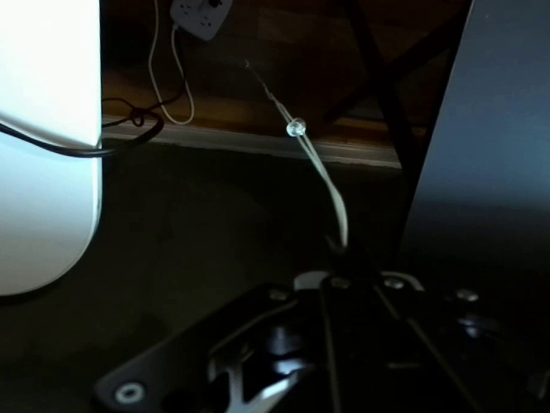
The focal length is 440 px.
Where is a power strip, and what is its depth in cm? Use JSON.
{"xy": [196, 23], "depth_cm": 88.1}
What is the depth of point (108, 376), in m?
0.091
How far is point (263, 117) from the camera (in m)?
1.006
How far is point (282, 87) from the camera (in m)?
0.980
